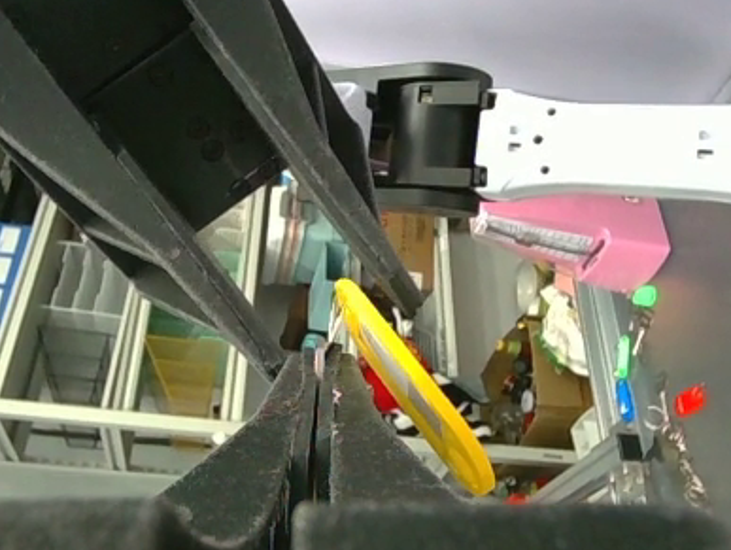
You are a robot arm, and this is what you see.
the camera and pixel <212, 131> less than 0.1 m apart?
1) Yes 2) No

2) No

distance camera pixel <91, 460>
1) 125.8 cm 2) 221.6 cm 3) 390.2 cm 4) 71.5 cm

2) 221.6 cm

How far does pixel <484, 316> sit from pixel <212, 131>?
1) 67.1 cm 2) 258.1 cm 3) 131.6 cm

2) 258.1 cm

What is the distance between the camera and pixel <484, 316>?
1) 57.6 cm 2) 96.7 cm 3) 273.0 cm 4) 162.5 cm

3) 273.0 cm

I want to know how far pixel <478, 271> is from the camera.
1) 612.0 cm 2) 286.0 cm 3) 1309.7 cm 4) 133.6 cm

2) 286.0 cm

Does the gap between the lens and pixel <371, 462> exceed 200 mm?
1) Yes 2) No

2) No

